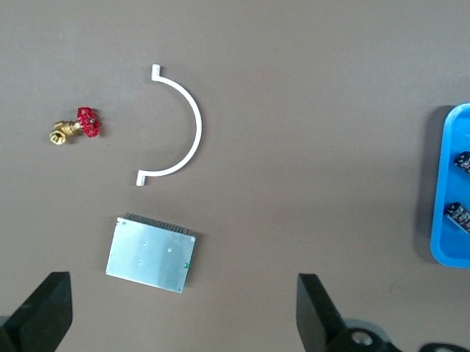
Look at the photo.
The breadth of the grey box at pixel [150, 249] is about 132 millimeters.
